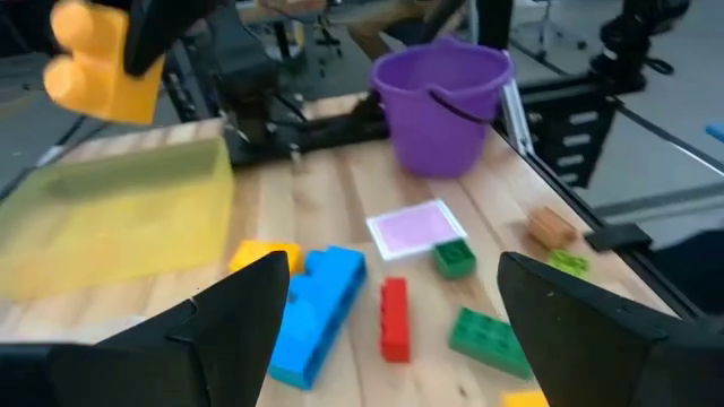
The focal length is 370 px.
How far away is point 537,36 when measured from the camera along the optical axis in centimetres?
331.1

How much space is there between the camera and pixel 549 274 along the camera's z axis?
8.7 cm

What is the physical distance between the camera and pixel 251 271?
89 mm

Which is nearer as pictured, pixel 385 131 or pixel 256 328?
pixel 256 328

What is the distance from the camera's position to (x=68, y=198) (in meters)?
0.511

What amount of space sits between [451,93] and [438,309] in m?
0.214

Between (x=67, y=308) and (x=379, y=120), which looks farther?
(x=379, y=120)

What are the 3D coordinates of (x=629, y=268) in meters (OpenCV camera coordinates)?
(0.255, 0.059, 0.348)

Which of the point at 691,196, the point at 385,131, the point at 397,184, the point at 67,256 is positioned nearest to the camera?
the point at 67,256

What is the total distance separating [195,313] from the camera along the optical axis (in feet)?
0.221

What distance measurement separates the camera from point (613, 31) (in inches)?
22.37

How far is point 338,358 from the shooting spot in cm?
31.1

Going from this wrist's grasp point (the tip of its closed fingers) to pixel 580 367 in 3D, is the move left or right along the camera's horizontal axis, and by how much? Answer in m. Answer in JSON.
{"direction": "right", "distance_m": 0.033}

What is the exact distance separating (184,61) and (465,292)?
186.2 centimetres

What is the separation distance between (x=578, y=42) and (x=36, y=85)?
17.288 ft

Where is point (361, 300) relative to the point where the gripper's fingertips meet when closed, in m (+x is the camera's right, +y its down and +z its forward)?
(-0.013, 0.071, 0.246)

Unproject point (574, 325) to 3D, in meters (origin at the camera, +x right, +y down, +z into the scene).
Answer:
(0.043, 0.024, 0.074)

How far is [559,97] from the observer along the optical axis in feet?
1.942

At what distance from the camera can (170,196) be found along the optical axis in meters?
0.521

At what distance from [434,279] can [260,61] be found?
355 millimetres

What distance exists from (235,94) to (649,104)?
267.5 cm

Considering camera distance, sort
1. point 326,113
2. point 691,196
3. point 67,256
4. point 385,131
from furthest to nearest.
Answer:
1. point 691,196
2. point 326,113
3. point 385,131
4. point 67,256

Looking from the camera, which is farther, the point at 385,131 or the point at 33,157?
the point at 33,157

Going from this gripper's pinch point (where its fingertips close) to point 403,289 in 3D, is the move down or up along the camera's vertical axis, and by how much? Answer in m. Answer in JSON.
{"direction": "down", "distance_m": 0.053}

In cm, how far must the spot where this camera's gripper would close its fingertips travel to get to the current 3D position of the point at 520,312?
3.5

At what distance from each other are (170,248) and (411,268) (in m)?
0.250

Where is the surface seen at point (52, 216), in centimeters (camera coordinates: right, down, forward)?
(-42.4, 1.3, 49.2)
